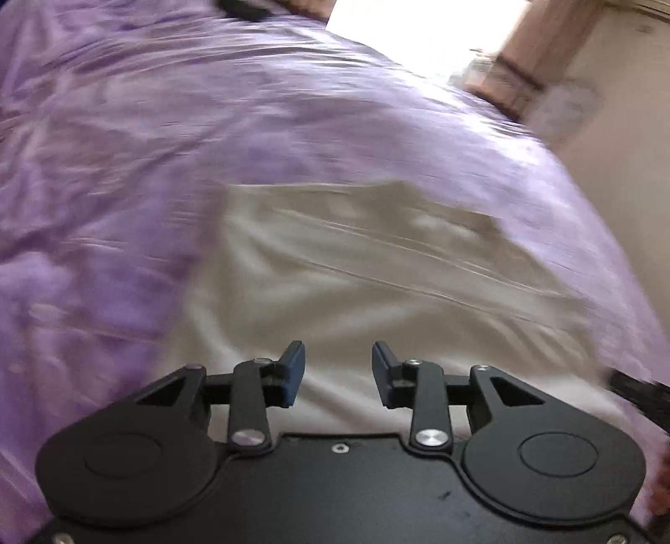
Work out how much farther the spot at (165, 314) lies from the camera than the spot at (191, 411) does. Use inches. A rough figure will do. approx. 4 inches
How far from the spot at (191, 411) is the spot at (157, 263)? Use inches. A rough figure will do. approx. 6 inches
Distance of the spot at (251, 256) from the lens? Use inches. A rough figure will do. approx. 8 inches
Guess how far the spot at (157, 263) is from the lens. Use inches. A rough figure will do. approx. 7 inches
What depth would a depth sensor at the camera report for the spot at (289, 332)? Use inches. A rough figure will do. approx. 7 inches
